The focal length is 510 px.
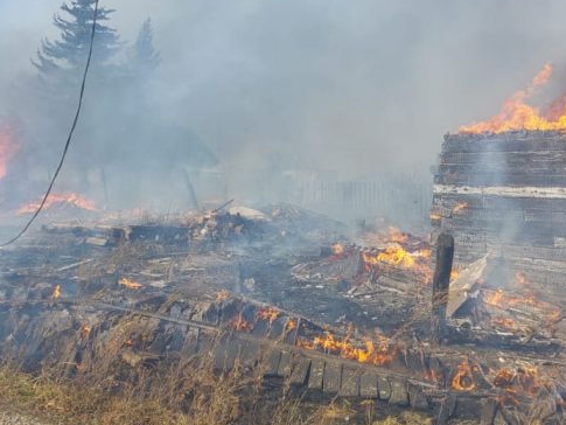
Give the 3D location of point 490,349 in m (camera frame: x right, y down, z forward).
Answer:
(2.92, 1.92, 7.10)

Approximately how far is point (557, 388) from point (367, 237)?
1189 cm

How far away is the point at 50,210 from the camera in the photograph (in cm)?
2599

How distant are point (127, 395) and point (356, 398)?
251 centimetres

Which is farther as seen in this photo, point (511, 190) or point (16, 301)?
point (511, 190)

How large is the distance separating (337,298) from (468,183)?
418 cm

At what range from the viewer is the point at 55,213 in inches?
1010

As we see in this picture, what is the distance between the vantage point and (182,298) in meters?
9.97

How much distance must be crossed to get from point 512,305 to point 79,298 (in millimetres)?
7977

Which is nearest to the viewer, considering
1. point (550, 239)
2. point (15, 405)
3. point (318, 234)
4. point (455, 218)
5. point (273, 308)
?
point (15, 405)

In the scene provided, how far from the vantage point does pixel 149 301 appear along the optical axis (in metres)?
8.97

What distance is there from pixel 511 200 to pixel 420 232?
8245mm

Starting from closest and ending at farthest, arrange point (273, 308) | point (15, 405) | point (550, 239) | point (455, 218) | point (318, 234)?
1. point (15, 405)
2. point (273, 308)
3. point (550, 239)
4. point (455, 218)
5. point (318, 234)

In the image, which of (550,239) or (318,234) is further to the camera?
(318,234)

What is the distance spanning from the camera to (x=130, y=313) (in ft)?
26.2

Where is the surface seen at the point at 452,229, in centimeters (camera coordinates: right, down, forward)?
(408, 40, 1210)

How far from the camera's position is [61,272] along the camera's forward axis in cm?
1280

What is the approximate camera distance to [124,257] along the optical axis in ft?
47.9

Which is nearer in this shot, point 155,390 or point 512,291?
point 155,390

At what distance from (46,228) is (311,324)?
1372 centimetres

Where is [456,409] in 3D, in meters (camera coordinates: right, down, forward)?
(1.91, 2.15, 5.61)

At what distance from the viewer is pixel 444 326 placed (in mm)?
7857

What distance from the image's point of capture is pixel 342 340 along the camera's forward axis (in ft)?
23.1
